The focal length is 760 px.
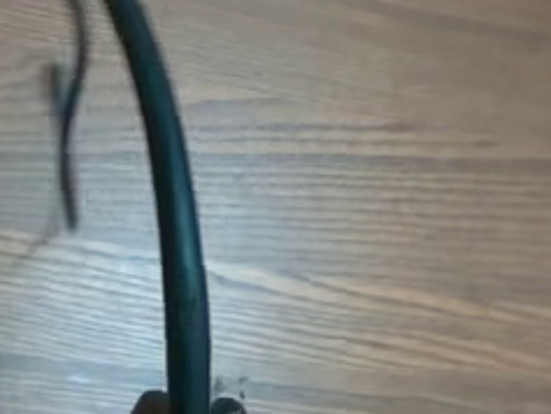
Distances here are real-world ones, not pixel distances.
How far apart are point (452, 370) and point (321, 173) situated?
16.1 cm

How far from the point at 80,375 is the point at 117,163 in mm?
133

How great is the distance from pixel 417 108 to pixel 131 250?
0.239m

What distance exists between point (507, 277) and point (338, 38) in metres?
0.212

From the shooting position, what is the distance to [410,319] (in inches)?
20.92

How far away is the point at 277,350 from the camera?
1.620 ft

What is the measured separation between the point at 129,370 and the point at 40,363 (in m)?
0.053

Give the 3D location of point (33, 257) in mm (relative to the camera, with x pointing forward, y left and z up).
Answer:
(450, 148, -30)

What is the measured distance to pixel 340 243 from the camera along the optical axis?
523mm

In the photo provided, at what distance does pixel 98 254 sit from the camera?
18.27 inches

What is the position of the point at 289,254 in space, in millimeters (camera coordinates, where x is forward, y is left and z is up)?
(509, -8, -31)

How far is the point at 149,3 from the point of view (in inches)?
20.03

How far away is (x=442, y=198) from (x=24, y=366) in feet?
1.018

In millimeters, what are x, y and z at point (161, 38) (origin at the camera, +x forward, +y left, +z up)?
(507, 79, 115)

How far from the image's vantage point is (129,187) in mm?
479

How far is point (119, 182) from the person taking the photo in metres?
0.478

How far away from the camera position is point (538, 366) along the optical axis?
0.559 m

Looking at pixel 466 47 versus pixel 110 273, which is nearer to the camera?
pixel 110 273

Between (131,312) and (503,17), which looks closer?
(131,312)

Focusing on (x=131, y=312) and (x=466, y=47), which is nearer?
(x=131, y=312)

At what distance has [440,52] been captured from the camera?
23.02 inches
